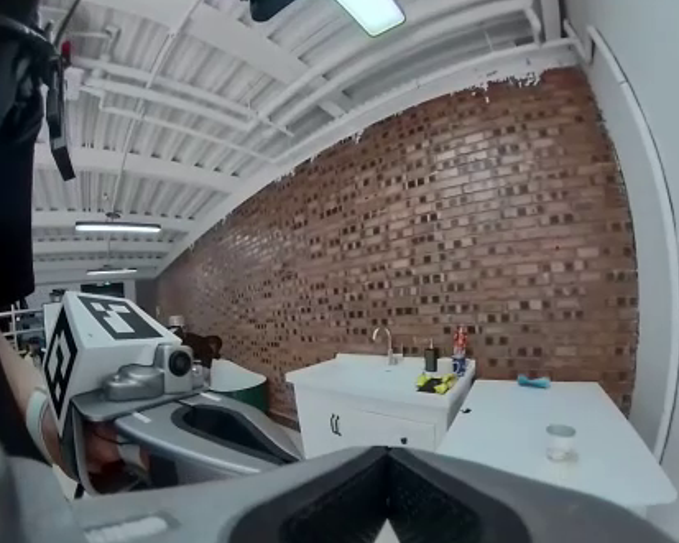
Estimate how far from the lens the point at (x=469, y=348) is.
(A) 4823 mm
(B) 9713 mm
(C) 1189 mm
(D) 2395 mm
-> C
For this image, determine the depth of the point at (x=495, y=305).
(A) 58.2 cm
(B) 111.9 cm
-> B
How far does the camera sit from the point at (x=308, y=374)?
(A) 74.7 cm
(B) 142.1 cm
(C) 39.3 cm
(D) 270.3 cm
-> B
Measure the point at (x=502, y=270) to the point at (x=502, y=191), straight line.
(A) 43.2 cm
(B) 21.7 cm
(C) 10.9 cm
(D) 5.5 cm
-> A
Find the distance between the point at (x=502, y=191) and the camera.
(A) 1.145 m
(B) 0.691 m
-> A
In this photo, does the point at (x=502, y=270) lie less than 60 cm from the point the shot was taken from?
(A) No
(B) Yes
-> A
